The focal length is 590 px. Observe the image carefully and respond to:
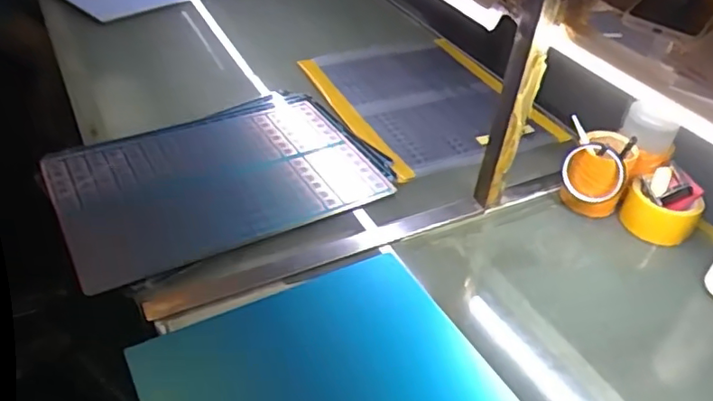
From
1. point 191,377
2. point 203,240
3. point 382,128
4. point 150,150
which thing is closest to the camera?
point 191,377

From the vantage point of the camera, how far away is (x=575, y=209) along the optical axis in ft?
2.84

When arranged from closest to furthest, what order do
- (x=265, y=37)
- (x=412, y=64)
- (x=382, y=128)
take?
(x=382, y=128) < (x=412, y=64) < (x=265, y=37)

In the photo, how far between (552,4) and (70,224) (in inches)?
25.20

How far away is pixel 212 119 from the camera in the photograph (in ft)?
3.00

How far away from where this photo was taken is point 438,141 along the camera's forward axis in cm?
95.1

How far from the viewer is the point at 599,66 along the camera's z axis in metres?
0.78

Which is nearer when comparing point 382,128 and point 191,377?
point 191,377

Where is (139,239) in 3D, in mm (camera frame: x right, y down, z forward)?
(-271, 49, 732)

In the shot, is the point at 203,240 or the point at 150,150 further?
the point at 150,150

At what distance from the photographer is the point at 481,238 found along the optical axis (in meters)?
0.80

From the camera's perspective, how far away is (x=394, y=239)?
0.79m

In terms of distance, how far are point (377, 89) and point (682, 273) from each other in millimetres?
549

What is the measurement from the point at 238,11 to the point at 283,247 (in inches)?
27.99

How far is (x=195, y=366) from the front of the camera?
638 millimetres

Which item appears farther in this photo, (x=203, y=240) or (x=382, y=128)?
(x=382, y=128)

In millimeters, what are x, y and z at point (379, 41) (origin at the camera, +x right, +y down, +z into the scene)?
(47, -323, 1195)

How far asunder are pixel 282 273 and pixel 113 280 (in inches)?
7.57

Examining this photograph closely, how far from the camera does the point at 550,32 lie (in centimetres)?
71.7

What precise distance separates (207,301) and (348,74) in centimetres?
51.3

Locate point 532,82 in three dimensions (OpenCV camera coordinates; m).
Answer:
(0.220, -0.147, 0.732)

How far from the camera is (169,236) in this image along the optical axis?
29.22 inches

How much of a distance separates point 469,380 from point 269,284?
10.06 inches
